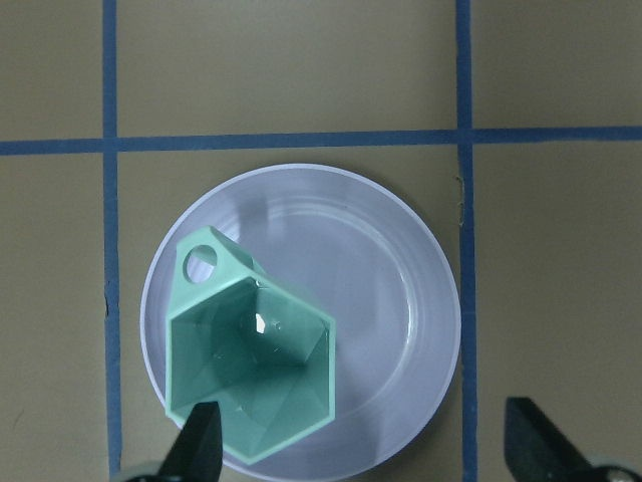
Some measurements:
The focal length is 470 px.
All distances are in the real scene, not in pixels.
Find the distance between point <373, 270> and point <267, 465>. 14.1 centimetres
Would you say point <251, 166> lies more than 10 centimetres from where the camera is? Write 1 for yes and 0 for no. 1
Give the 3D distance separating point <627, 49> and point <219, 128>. 27.6 centimetres
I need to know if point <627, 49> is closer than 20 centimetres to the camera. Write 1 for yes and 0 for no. 0
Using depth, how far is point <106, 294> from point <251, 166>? 13.3 centimetres
